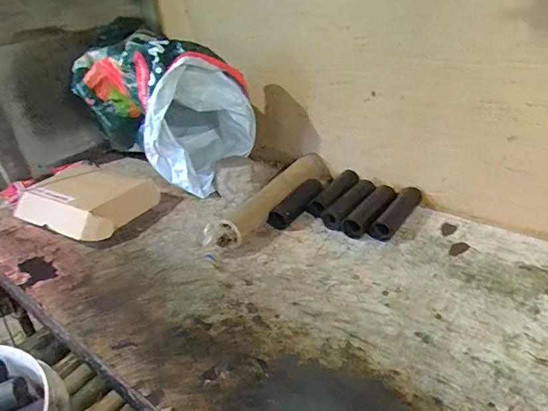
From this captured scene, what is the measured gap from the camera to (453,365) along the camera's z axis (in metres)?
0.669

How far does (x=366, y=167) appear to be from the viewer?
3.757 feet

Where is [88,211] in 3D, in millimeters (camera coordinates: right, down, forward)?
(-457, 14, 1045)

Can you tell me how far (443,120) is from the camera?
3.132ft

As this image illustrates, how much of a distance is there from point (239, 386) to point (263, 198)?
1.679 feet

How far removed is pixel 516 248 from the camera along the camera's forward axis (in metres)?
0.888

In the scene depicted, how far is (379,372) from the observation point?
2.174 feet

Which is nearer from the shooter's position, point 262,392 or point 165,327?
point 262,392

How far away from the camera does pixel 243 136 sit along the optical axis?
1.254m

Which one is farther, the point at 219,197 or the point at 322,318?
the point at 219,197

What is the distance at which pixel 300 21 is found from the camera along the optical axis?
1075 mm

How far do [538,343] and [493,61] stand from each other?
52.5cm

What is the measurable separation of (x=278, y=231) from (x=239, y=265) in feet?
0.513

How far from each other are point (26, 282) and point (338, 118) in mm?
844

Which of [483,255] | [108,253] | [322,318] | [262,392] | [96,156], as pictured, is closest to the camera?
[262,392]

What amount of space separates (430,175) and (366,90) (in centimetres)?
26.0

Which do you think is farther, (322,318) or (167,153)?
(167,153)

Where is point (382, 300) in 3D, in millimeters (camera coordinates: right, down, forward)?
(204, 179, 803)

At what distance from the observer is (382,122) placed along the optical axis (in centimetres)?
106.1

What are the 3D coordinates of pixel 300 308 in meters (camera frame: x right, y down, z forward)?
(0.050, 0.194, 0.801)

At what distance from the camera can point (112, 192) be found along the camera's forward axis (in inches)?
42.04

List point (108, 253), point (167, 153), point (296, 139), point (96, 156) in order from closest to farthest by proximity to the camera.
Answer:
1. point (108, 253)
2. point (167, 153)
3. point (296, 139)
4. point (96, 156)

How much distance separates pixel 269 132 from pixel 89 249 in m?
0.608
